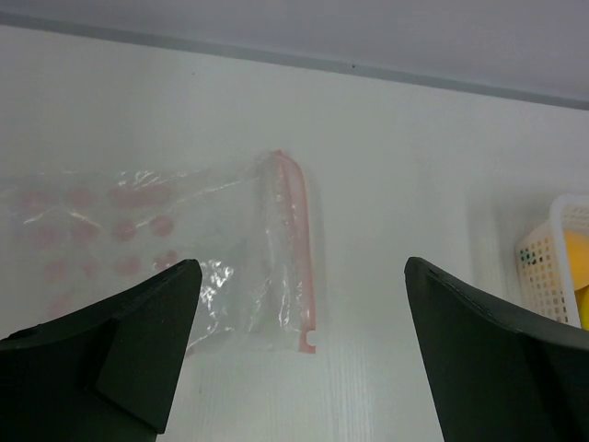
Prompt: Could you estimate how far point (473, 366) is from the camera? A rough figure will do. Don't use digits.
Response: nine centimetres

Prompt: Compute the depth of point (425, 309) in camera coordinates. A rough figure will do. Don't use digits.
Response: twelve centimetres

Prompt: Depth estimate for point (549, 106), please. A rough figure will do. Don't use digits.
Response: sixty-two centimetres

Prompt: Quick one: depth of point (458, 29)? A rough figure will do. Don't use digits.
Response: fifty centimetres

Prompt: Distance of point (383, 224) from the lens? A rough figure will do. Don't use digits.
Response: forty-eight centimetres

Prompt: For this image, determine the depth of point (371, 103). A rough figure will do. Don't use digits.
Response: fifty-three centimetres

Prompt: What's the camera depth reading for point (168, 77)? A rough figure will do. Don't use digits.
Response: forty-seven centimetres

